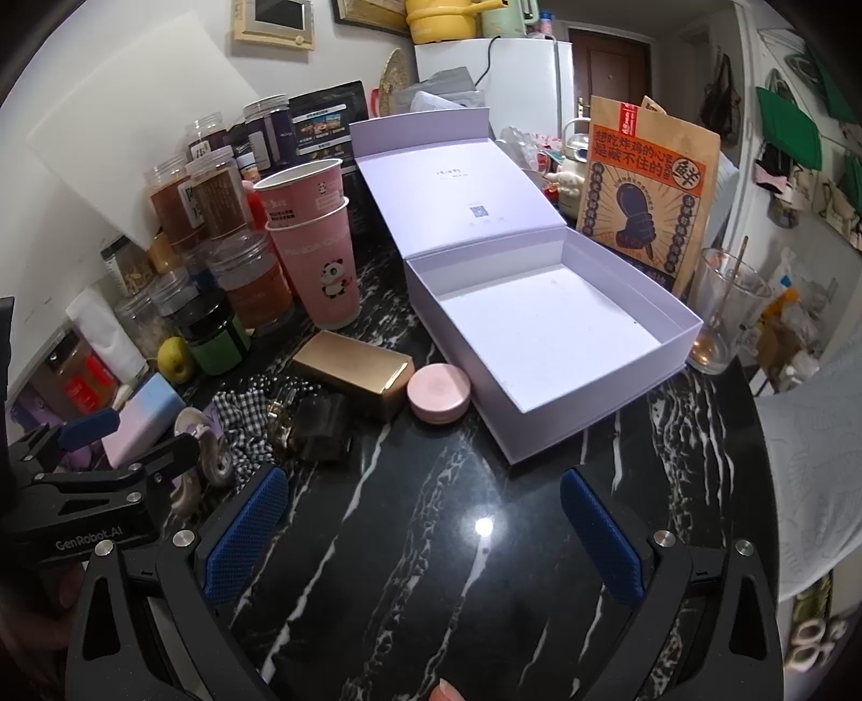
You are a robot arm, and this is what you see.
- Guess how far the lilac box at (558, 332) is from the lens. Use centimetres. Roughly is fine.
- 32 centimetres or so.
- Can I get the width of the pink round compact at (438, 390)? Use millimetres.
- 48 millimetres
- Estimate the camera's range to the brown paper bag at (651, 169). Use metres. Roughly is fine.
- Depth: 0.24 metres.
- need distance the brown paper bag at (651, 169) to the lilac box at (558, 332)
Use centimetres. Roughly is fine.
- roughly 22 centimetres
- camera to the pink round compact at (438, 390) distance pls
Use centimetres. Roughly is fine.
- Depth: 26 centimetres.
